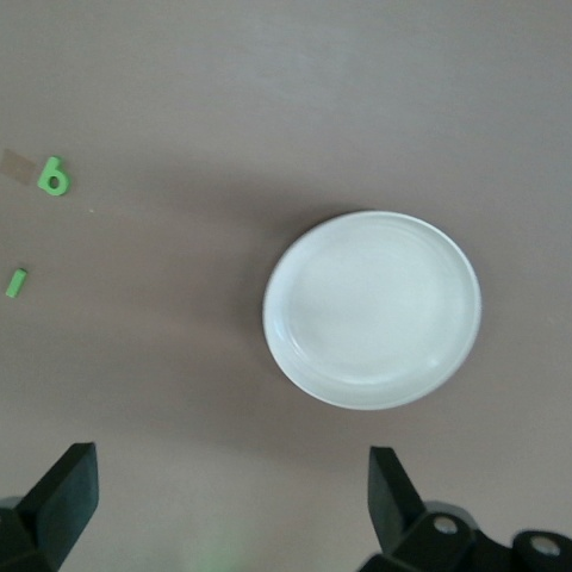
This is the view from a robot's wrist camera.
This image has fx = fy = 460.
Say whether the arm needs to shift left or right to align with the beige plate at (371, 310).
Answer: Right!
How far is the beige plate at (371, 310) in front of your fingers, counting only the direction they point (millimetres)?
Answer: 285 millimetres along the approach axis.
